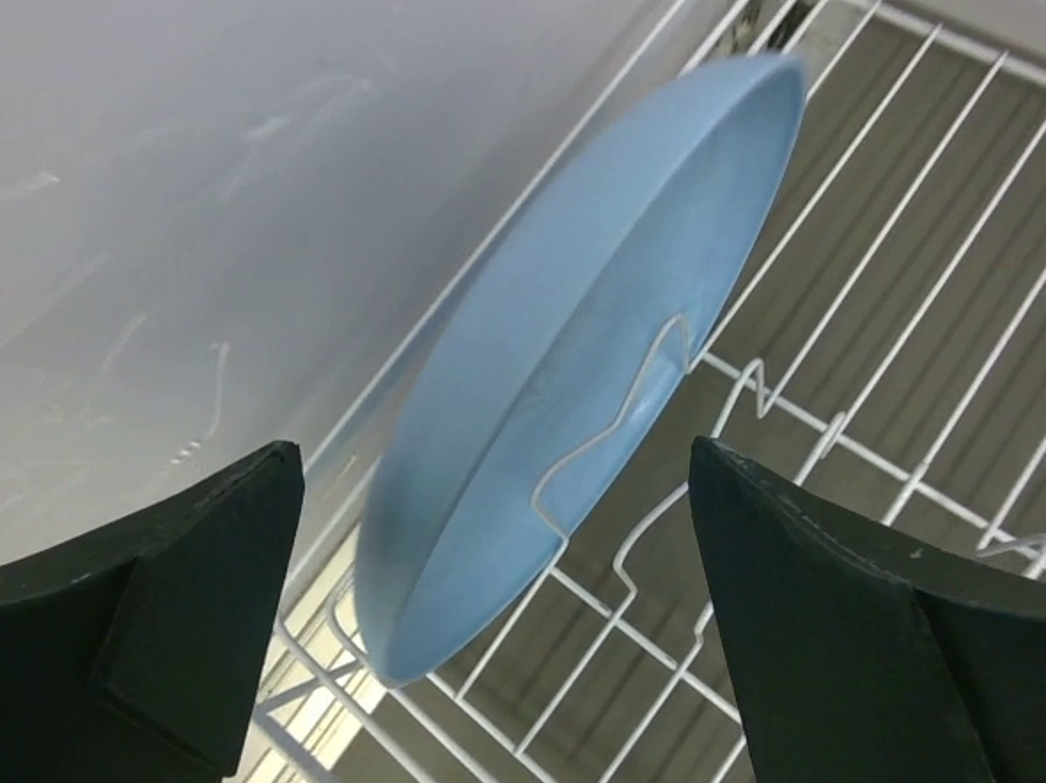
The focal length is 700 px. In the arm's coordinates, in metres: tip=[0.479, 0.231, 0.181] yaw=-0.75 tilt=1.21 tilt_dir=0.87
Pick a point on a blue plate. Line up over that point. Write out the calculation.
Blue plate: at (484, 397)
Spot straight below the gripper: (492, 456)
Error right in the picture ≈ 0.003 m
Error up in the picture ≈ 0.003 m
Picture right, in the arm's axes = (cos(yaw), sin(yaw)) = (cos(-0.75), sin(-0.75)) = (0.732, -0.682)
Picture up, in the arm's axes = (-sin(yaw), cos(yaw)) = (0.682, 0.732)
Move = error right · picture right + error up · picture up = 0.003 · (0.732, -0.682) + 0.003 · (0.682, 0.732) = (0.004, 0.000) m
New position = tip + move = (0.479, 0.231) + (0.004, 0.000) = (0.483, 0.231) m
Distance to move = √(0.004² + 0.000²) = 0.004 m
Lined up already (within 0.02 m)? 0.004 < 0.02, so yes
